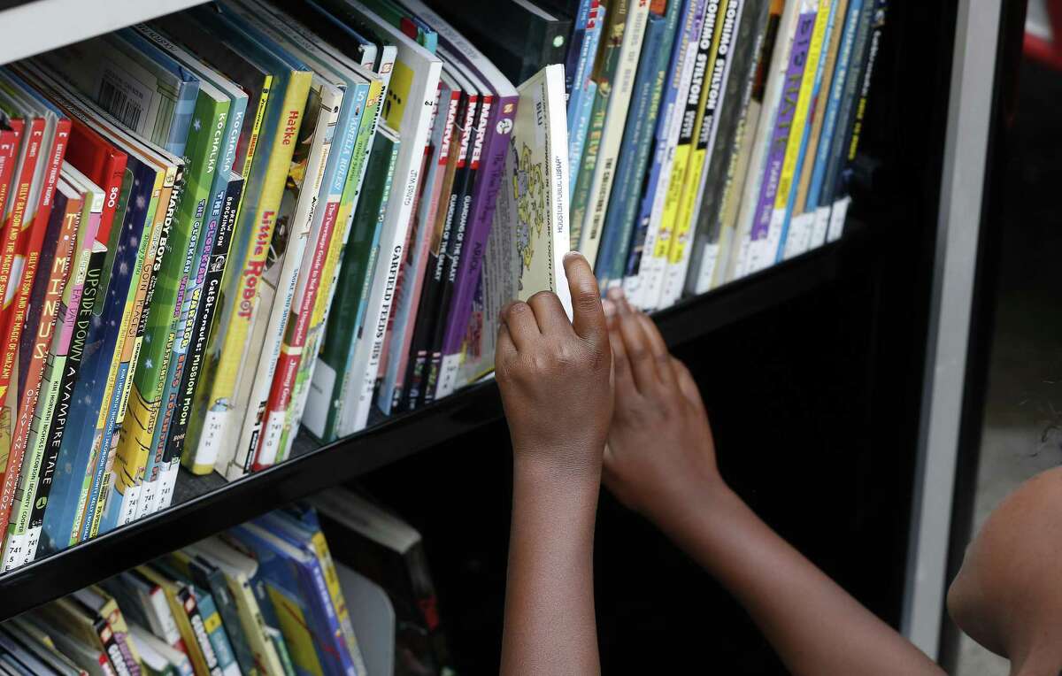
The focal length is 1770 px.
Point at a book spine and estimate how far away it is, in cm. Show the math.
Pixel: (246, 285)
Edge pixels: (202, 463), (301, 71)
Apparent size = sqrt((301 - 202)**2 + (463 - 71)**2) = 404 px
Physical size ~ 24.2 cm
Distance = focal length * physical size / apparent size = 1770 * 24.2 / 404 = 106.0 cm
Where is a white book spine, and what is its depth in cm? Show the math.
Pixel: (391, 241)
Edge pixels: (352, 432), (429, 59)
Apparent size = sqrt((429 - 352)**2 + (432 - 59)**2) = 381 px
Physical size ~ 23.6 cm
Distance = focal length * physical size / apparent size = 1770 * 23.6 / 381 = 109.6 cm
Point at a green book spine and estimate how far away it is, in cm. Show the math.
Pixel: (169, 303)
Edge pixels: (111, 526), (217, 96)
Apparent size = sqrt((217 - 111)**2 + (526 - 96)**2) = 443 px
Physical size ~ 25.5 cm
Distance = focal length * physical size / apparent size = 1770 * 25.5 / 443 = 101.9 cm
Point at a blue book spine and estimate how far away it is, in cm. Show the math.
Pixel: (95, 373)
Edge pixels: (53, 549), (145, 166)
Apparent size = sqrt((145 - 53)**2 + (549 - 166)**2) = 394 px
Physical size ~ 22.6 cm
Distance = focal length * physical size / apparent size = 1770 * 22.6 / 394 = 101.5 cm
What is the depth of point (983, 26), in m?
1.276
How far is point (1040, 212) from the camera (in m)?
1.297
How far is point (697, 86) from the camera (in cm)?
120.2
